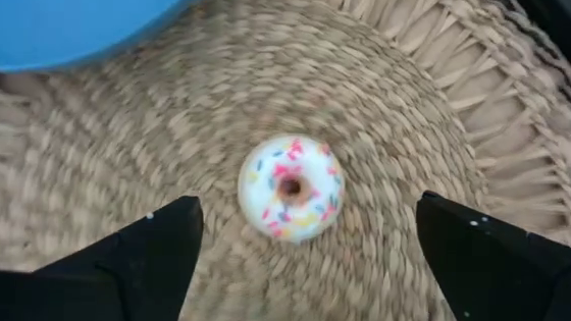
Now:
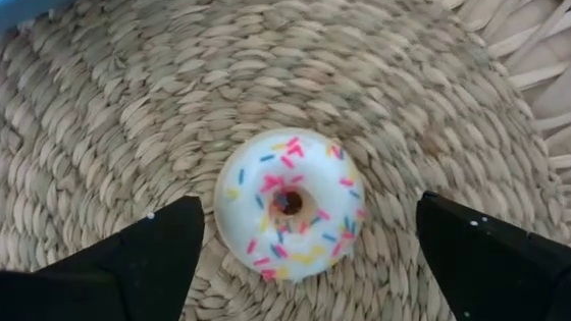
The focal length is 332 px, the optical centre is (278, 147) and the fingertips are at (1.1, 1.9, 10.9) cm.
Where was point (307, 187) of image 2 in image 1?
[304, 174]
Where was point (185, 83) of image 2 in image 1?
[216, 100]
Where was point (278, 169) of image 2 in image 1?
[285, 162]
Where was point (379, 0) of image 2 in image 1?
[357, 45]
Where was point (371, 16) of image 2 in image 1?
[352, 57]
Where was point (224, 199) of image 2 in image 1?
[247, 182]
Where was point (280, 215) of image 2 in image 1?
[285, 194]
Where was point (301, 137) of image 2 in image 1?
[300, 140]
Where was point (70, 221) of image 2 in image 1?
[128, 200]
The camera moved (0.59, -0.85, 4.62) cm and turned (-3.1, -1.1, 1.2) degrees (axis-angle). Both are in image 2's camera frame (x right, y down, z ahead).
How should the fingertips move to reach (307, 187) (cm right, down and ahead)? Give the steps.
Same point in image 1: (304, 174)
Lens distortion: small
Corrected for the turn = (304, 174) rotated by (3.1, 1.1, -1.2) degrees = (311, 155)
Shift in y = 155 - 187 = -32 px
Pixels from centre = 155 - 147 = 8 px
Depth = (focal length · move down - pixels from centre · move ahead) / shift = (332 · (-0.85) - 8 · 4.62) / (-32) = (-282.2 - 36.96) / (-32) = -319.16 / (-32) = 10.0 cm
Right of the camera = (x - centre x) · depth / focal length = (307 - 278) · 10.0 / 332 = 0.9 cm
Down from the camera = (y - centre y) · depth / focal length = (187 - 147) · 10.0 / 332 = 1.2 cm
From the fingertips = (right, down, depth) - fingertips = (0.9, 1.2, 10.0) - (1.1, 1.9, 10.9) = (-0.2, -0.7, -0.9) cm
Between the fingers? yes
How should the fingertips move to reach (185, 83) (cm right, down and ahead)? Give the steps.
Same point in image 1: (216, 100)
Lens distortion: small
Corrected for the turn = (216, 100) rotated by (3.1, 1.1, -1.2) degrees = (221, 83)
Shift in x = 221 - 185 = 36 px
Pixels from centre = 221 - 278 = -57 px
Depth = (focal length · move right - pixels from centre · move ahead) / shift = (332 · 0.59 - (-57) · 4.62) / 36 = (195.88 - (-263.34)) / 36 = 459.22 / 36 = 12.8 cm
Right of the camera = (x - centre x) · depth / focal length = (185 - 278) · 12.8 / 332 = -3.6 cm
Down from the camera = (y - centre y) · depth / focal length = (83 - 147) · 12.8 / 332 = -2.5 cm
From the fingertips = (right, down, depth) - fingertips = (-3.6, -2.5, 12.8) - (1.1, 1.9, 10.9) = (-4.7, -4.4, 1.9) cm
Between the fingers? no
